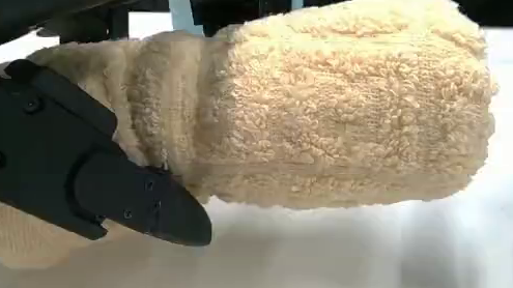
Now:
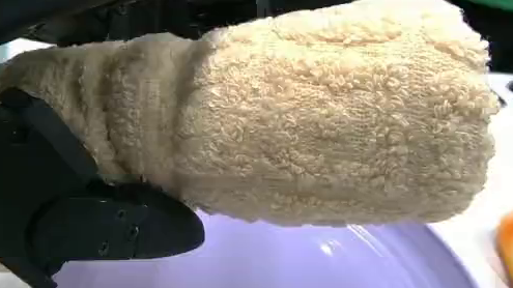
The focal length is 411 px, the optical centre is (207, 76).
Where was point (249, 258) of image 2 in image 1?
out of view
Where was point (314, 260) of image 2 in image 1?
out of view
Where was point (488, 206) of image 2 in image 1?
out of view
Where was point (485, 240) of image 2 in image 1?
out of view
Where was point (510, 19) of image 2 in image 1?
out of view
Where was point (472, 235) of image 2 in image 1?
out of view
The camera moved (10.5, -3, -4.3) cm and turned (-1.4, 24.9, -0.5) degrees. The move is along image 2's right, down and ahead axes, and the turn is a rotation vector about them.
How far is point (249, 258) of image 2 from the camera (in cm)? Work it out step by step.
Same point in image 1: out of view, so can't triangulate
Estimated depth ≈ 21.9 cm
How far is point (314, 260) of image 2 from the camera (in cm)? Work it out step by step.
Same point in image 1: out of view, so can't triangulate
Estimated depth ≈ 22.1 cm
